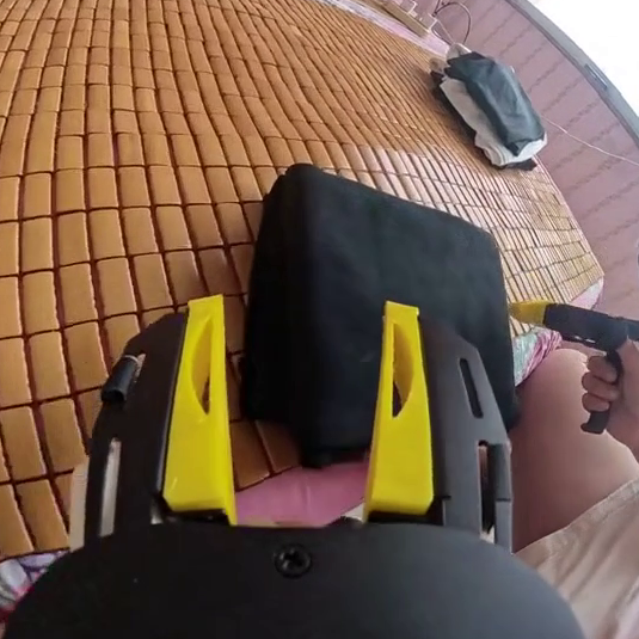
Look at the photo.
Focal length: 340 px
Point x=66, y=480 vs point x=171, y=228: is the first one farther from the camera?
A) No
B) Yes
A

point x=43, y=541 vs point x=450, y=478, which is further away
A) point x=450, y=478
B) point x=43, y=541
B

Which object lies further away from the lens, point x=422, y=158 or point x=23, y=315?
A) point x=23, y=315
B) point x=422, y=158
B

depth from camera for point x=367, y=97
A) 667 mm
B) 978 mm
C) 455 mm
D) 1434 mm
C

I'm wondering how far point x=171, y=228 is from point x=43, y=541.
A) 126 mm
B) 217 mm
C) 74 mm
B

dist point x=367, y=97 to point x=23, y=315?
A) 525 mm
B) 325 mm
A

